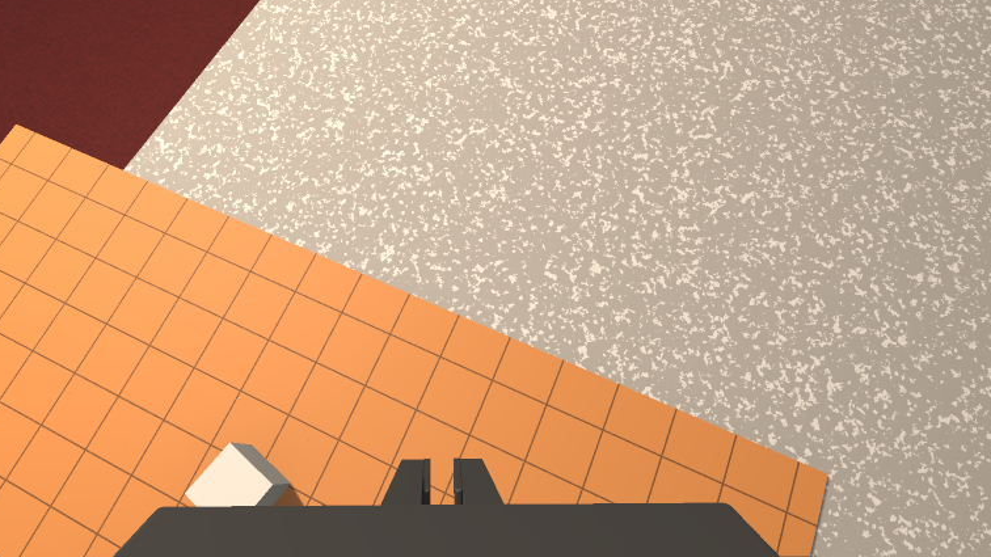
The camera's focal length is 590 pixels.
In the gripper's own coordinates, how far up or down is pixel (x=36, y=306) from its approach axis (cm)? Use a full sentence. In the wrist camera image, the vertical offset of pixel (x=36, y=306) from the gripper's pointing line is 0.7 centimeters up.
From the tips of the fingers, how far is it to the block (cm)? Tell me briefly. The block lies roughly 18.7 centimeters from the fingertips.
What planar nudge makes the fingers point straight at pixel (x=822, y=256) (cm)? Use a full sentence. Along its own axes, the gripper should go toward pixel (x=822, y=256) by 23.5 centimeters to the right and 4.1 centimeters up.
Give me the side offset to pixel (x=36, y=306), measured from the fingertips. Measure in cm. Use a full sentence. I need to move sideways to line up with pixel (x=36, y=306), and the move is 26.0 centimeters to the left.
